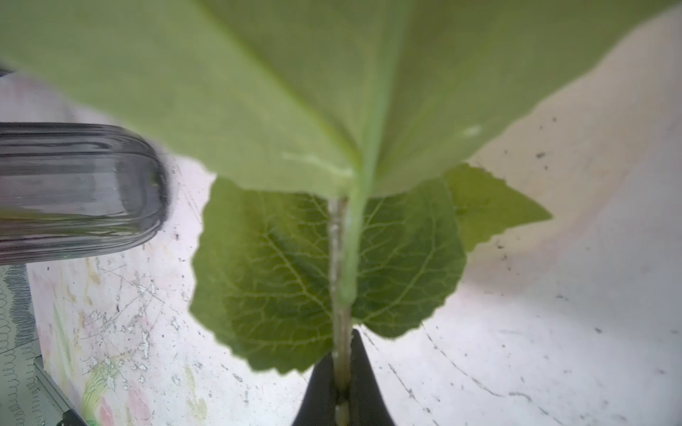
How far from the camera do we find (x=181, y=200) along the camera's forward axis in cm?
20.7

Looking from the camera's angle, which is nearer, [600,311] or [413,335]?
[600,311]

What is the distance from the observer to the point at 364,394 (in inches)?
2.52

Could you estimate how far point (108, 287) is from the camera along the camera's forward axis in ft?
0.998

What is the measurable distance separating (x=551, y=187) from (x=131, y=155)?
26.8cm

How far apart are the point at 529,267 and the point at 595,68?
7.0cm

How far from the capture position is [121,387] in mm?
323

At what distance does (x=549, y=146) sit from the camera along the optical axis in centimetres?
9.1

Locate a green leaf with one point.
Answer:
(280, 257)

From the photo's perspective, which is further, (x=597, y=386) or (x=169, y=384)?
(x=169, y=384)

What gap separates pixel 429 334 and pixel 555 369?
1.93 inches

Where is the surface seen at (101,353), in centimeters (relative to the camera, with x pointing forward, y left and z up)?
(34.1, 33.8, -19.4)

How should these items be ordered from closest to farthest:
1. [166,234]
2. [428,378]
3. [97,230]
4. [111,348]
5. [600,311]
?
[600,311]
[428,378]
[97,230]
[166,234]
[111,348]

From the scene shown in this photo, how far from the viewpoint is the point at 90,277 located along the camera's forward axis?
0.329 metres

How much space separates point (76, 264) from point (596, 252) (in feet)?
1.801

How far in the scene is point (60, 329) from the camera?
0.423 metres

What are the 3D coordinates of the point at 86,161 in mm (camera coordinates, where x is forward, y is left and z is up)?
(168, 177, 31)

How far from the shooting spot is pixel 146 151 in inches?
8.03
